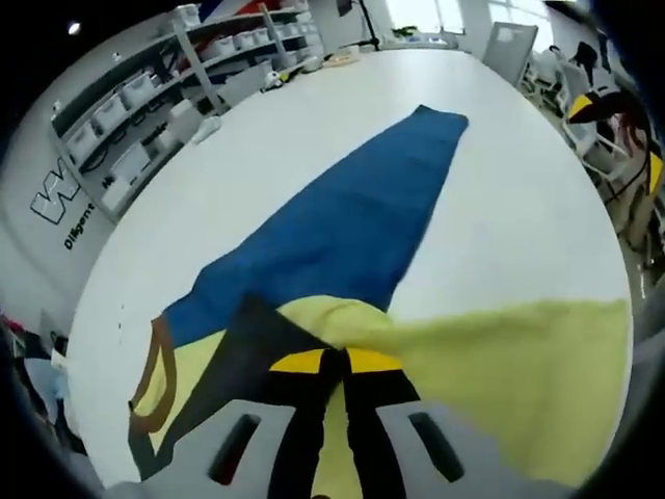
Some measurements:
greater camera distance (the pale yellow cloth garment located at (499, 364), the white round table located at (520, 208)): the white round table
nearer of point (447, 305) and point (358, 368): point (358, 368)
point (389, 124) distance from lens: 27.2 cm
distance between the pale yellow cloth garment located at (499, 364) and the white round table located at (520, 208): 13.3 cm
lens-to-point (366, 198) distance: 18.9 cm
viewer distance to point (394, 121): 27.6 cm
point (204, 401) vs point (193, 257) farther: point (193, 257)
